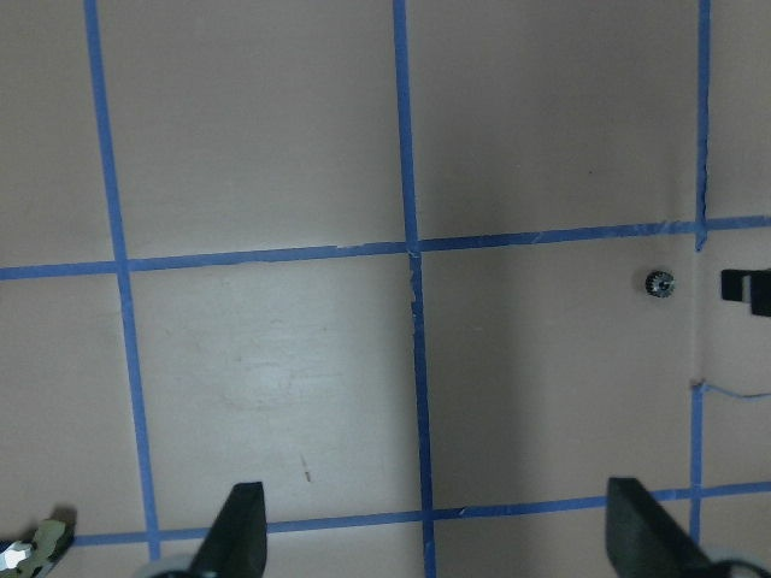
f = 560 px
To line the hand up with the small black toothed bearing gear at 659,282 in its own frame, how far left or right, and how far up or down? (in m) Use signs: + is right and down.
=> (0.212, -0.030)
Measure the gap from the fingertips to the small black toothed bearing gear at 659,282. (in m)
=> 0.380
